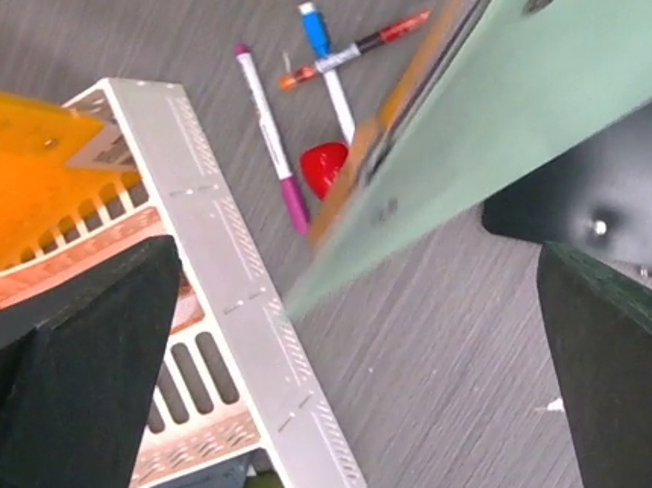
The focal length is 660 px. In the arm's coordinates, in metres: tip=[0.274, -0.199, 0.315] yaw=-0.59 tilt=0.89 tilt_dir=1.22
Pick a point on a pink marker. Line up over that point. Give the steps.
Pink marker: at (293, 196)
Where the gripper would land: (484, 187)
Offset right in the picture ~ -0.133 m
Offset up in the picture ~ -0.007 m
Picture right, in the arm's axes = (cos(yaw), sin(yaw)) = (cos(-0.59), sin(-0.59)) = (0.831, -0.556)
Picture up, in the arm's axes = (-sin(yaw), cos(yaw)) = (0.556, 0.831)
Move = offset right * picture right + offset up * picture up = -0.133 * (0.831, -0.556) + (-0.007) * (0.556, 0.831) = (-0.114, 0.068) m
New position = tip + move = (0.274, -0.199) + (-0.114, 0.068) = (0.160, -0.131) m
Length of the move = sqrt((-0.114)**2 + 0.068**2) = 0.133 m
Already lined up (within 0.02 m)? 0.133 >= 0.02, so no
